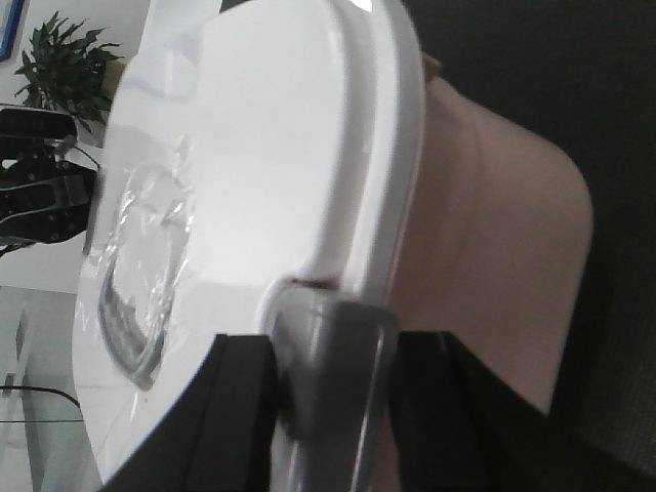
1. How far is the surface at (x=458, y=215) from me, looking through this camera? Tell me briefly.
0.133 m from the camera.
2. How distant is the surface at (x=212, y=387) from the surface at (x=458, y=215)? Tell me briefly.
Estimated: 0.078 m.
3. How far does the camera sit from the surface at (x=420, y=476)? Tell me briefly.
Roughly 0.068 m.
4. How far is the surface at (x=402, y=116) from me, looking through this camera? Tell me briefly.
The camera is 0.107 m from the surface at (x=402, y=116).
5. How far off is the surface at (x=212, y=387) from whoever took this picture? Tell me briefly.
Depth: 0.084 m.
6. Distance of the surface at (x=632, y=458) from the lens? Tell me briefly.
Somewhere near 0.166 m.
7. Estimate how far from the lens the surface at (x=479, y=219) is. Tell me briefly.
Its depth is about 0.139 m.
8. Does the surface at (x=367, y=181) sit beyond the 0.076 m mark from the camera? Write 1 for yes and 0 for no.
1
